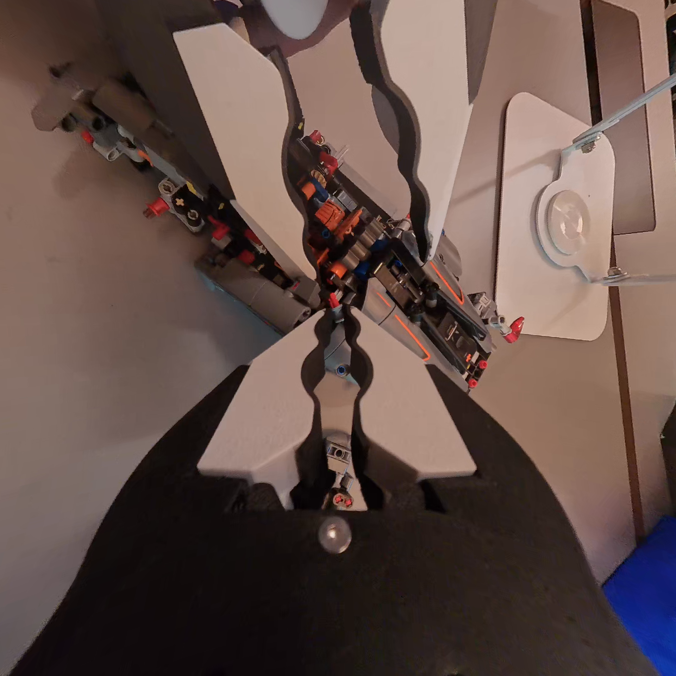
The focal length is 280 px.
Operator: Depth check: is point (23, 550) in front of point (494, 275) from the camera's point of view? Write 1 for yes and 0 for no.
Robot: 1
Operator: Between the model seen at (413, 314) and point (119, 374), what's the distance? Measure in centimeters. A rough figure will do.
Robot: Looks like 17 cm.
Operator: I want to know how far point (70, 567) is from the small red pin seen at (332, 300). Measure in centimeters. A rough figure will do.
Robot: Just about 20 cm.
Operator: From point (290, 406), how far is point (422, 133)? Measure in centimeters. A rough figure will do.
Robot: It's about 10 cm.
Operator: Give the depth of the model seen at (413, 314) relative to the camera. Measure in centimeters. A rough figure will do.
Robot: It's 16 cm away.
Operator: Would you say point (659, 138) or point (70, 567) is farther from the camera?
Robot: That's point (659, 138).
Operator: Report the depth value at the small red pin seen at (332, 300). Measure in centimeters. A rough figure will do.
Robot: Maybe 15 cm.
